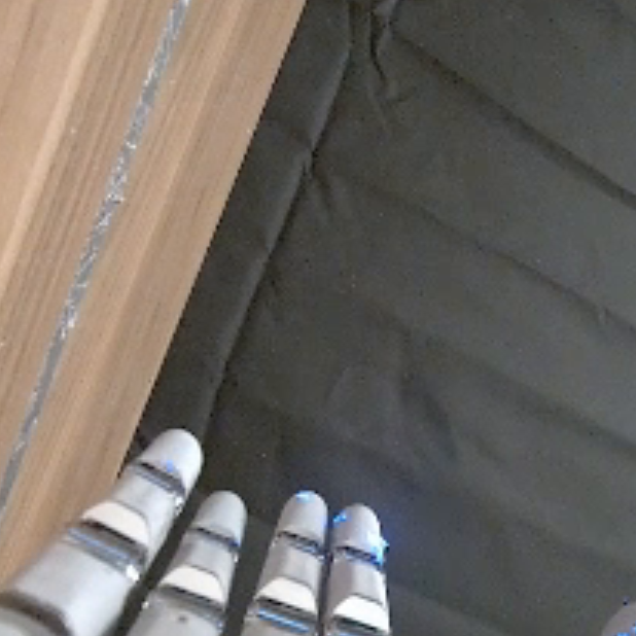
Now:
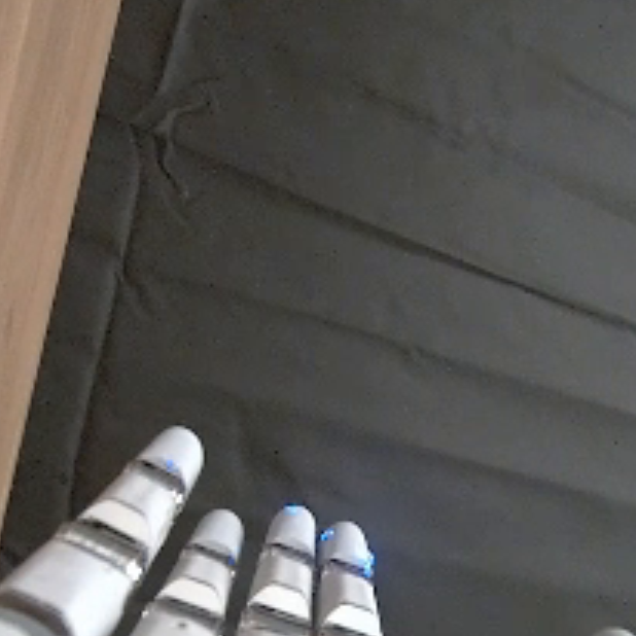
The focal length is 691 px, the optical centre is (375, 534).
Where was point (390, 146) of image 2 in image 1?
[623, 77]
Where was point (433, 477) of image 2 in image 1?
[592, 453]
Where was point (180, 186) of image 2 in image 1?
[388, 80]
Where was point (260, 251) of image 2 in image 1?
[460, 170]
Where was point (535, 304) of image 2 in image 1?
out of view
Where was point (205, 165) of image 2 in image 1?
[419, 61]
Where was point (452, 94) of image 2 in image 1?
out of view
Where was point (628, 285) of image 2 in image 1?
out of view
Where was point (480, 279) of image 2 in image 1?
out of view
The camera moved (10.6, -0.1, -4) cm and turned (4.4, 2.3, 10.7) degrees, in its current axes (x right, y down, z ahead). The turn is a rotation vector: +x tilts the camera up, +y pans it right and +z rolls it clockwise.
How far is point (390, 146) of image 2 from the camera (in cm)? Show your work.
In image 1: (623, 77)
Lens distortion: small, but non-square pixels can throw off triangulation
Depth ≈ 65.8 cm
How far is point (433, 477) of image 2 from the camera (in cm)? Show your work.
In image 1: (592, 453)
Lens distortion: small
Without the rotation = (592, 453) rotated by (-4.4, -2.3, -10.7) degrees = (547, 471)
Shift in x = 547 - 433 = 114 px
Pixels from centre = 547 - 375 = 172 px
Depth = (focal length * move right - pixels from centre * move ahead) / shift = (691 * 10.6 - 172 * (-4)) / 114 = (7324.6 - (-688)) / 114 = 8012.6 / 114 = 70.3 cm
